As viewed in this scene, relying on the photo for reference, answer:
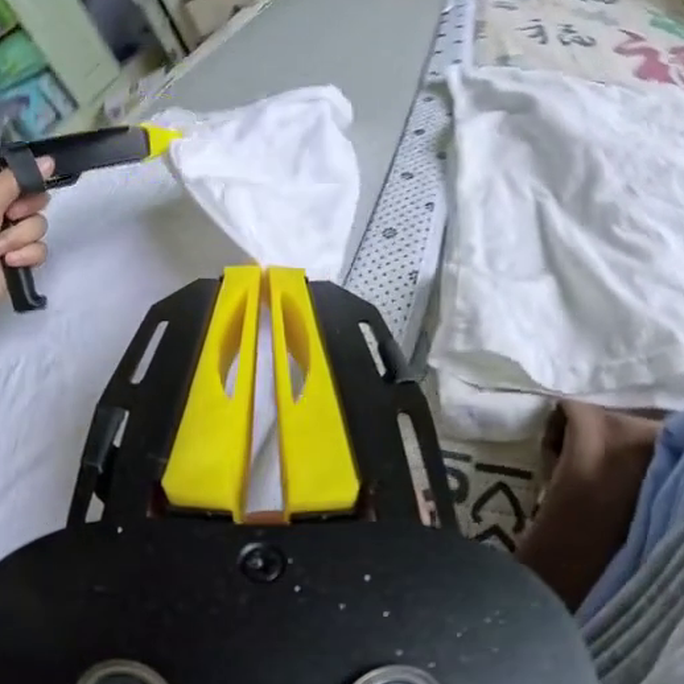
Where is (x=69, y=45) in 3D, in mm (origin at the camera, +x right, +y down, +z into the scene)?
(-1576, -1746, 1346)

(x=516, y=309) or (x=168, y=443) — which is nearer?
(x=168, y=443)

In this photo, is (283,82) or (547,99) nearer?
(547,99)

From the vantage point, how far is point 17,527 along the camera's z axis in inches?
8.13

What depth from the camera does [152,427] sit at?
0.067 metres

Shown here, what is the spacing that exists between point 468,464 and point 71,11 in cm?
278.3

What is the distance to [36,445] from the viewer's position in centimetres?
23.8

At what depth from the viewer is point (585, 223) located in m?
0.233

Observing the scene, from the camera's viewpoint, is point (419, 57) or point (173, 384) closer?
point (173, 384)

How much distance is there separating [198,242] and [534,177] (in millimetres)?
293

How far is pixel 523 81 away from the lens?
29.6 cm

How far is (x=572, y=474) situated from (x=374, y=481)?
5.60 inches

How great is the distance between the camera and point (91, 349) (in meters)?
0.272

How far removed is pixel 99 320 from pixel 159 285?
66 millimetres

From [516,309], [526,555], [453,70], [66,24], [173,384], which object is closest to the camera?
[173,384]

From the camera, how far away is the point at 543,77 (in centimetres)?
29.4

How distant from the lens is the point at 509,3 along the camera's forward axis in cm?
47.3

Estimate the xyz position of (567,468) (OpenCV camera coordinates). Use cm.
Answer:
(10.8, 6.2, 16.0)

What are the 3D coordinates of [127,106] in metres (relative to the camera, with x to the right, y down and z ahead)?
(-1.124, -1.252, 1.505)

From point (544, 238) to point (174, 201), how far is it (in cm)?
34.4

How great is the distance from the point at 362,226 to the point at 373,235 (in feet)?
0.047

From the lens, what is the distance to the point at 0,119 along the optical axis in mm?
920

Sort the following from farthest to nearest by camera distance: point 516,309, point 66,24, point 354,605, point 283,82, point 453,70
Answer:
point 66,24, point 283,82, point 453,70, point 516,309, point 354,605
